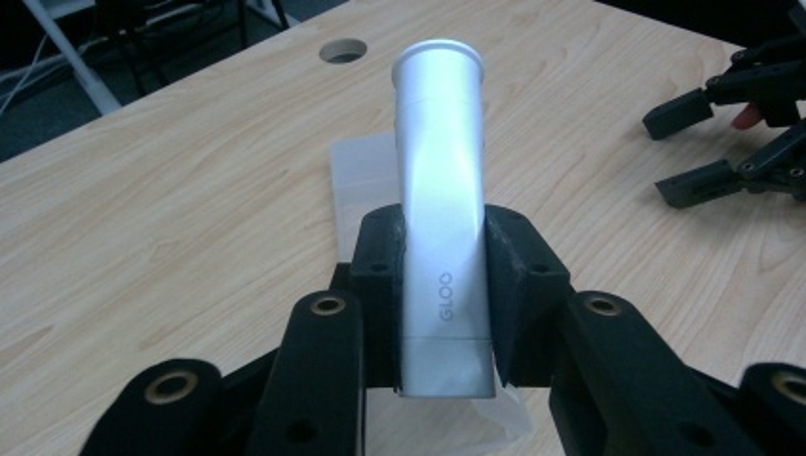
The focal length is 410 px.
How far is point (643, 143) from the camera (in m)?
0.31
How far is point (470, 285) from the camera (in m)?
0.10
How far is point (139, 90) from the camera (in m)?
1.22
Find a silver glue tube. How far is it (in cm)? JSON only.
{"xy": [441, 190], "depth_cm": 10.3}
